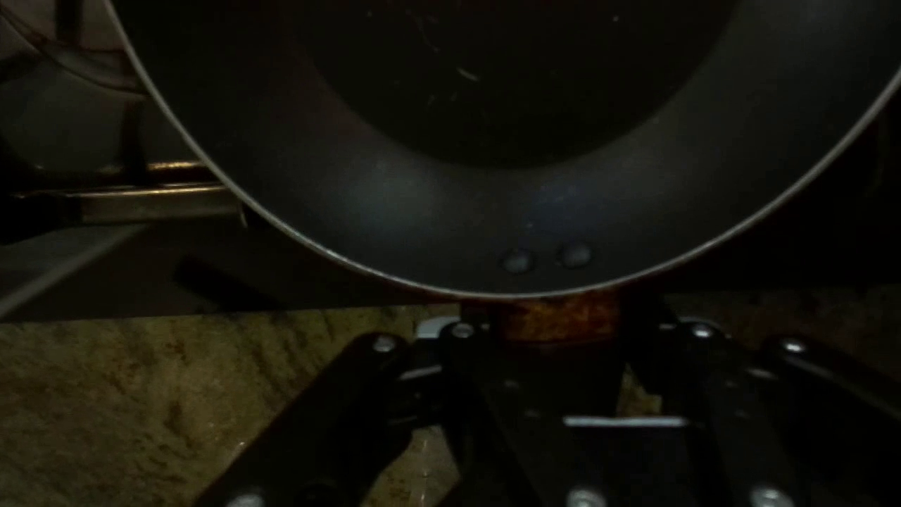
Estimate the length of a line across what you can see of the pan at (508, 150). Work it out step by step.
Real size ~ 15.5 cm
Opposite edges: (194, 149), (841, 149)
Size in pixels = 841 - 194 = 647 px
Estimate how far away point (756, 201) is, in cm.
13.1
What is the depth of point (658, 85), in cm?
15.7
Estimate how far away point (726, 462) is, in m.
0.076
